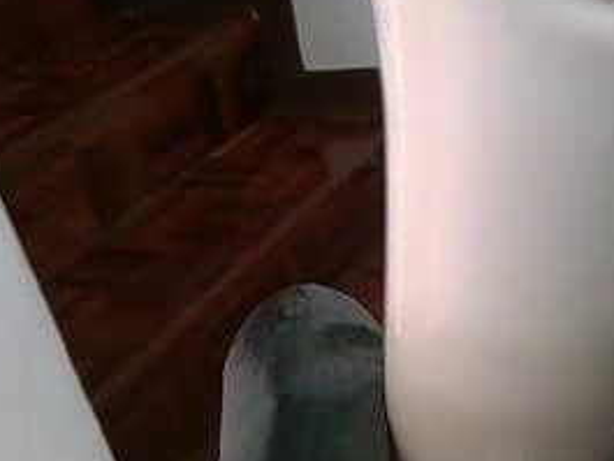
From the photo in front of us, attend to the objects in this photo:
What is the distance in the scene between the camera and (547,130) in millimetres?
59

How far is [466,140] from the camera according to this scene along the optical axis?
0.061 meters

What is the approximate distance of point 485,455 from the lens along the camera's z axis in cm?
7.1

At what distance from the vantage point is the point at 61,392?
0.544 metres

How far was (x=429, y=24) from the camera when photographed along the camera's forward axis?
61mm

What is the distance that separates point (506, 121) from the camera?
60mm

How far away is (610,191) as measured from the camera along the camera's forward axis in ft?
0.197

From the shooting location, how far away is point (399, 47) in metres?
0.064

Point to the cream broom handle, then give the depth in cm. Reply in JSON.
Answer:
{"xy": [524, 209], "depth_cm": 6.1}

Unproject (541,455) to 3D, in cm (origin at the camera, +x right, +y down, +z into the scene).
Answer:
(1.8, 1.7, 7.1)
